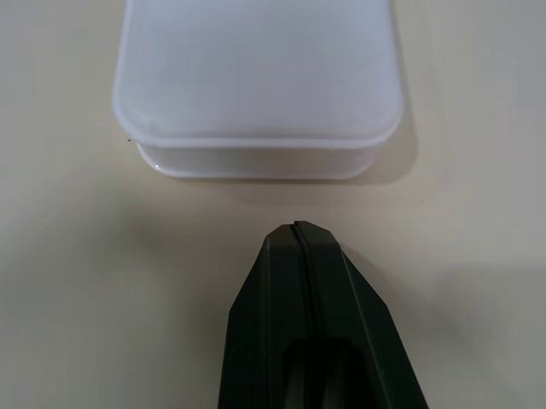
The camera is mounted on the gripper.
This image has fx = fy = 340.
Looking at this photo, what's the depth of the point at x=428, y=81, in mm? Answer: approximately 113 mm
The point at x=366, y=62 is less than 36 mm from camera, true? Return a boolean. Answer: false
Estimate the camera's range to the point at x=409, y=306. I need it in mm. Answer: approximately 93 mm
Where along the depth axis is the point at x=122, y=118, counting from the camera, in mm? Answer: approximately 84 mm
